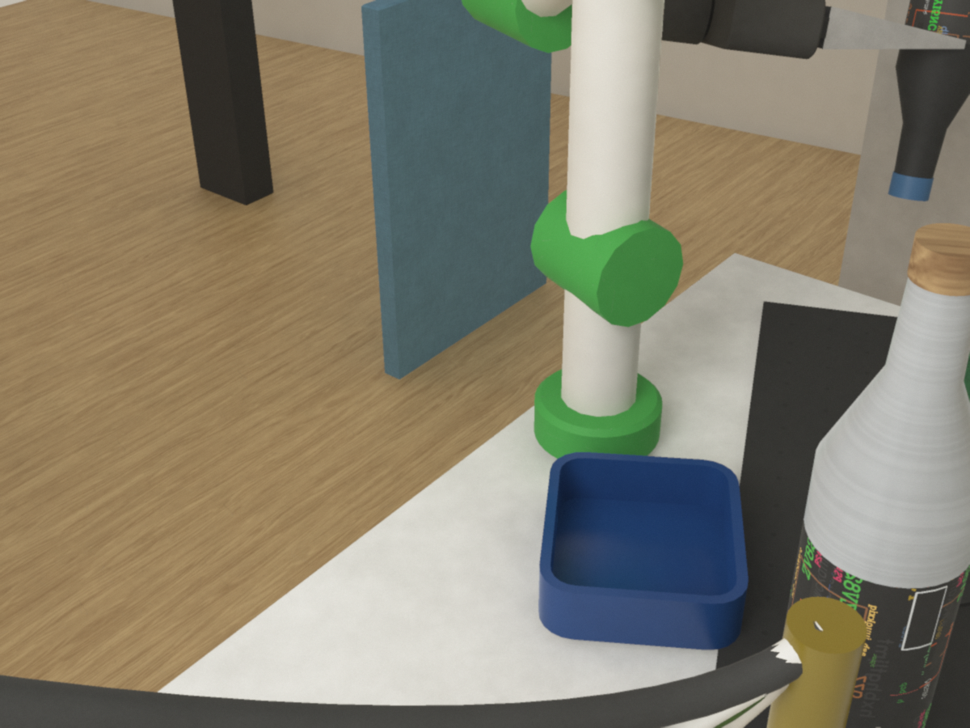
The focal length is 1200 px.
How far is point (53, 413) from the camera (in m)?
2.504
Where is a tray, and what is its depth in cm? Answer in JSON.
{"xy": [643, 549], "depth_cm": 76.6}
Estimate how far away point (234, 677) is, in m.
0.687
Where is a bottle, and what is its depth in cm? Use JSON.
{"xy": [900, 493], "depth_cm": 50.6}
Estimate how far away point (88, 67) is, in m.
4.293
